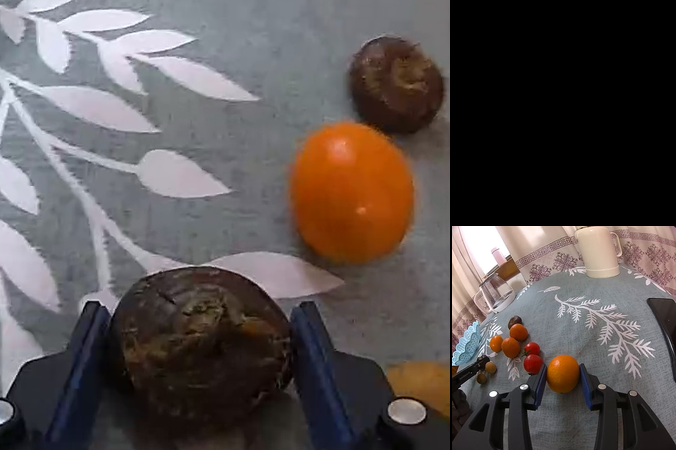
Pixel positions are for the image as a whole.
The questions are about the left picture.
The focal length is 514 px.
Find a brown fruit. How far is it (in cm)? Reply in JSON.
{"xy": [200, 347], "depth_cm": 10.3}
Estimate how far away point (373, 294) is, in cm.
14.4
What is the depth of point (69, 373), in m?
0.092
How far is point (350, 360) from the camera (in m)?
0.095
